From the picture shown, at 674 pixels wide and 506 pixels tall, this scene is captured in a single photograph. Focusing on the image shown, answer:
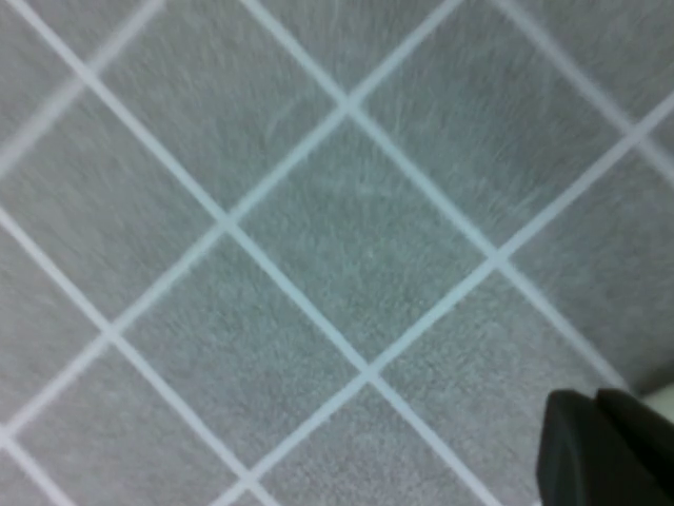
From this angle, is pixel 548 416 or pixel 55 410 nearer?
pixel 548 416

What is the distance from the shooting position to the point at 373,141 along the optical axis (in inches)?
5.78

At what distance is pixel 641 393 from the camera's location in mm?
142

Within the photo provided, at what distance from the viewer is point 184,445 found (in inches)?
6.07

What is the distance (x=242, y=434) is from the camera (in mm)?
153

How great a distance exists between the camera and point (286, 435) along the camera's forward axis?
0.151m

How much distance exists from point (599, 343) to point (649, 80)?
0.192 feet

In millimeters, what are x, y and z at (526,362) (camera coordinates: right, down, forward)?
(43, 21, 145)

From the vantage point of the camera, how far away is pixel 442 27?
145 mm

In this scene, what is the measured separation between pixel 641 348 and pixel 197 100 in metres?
0.115

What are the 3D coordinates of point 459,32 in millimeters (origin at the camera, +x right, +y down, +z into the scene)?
(28, -53, 145)

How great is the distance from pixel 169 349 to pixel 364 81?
78mm

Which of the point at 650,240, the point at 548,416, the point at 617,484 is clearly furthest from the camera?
the point at 650,240

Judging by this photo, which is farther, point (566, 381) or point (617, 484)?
point (566, 381)

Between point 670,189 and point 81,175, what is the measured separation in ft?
0.441

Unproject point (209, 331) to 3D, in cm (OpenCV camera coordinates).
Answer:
(-3.0, 1.5, 15.2)

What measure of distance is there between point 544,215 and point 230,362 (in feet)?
0.263

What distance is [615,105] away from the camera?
14.2cm

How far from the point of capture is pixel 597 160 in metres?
0.142

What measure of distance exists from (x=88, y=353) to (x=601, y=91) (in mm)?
133

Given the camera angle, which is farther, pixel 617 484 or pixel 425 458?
pixel 425 458

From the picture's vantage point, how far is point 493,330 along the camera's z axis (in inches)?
5.72

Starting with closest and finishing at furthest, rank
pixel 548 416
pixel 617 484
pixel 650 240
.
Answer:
pixel 617 484 → pixel 548 416 → pixel 650 240
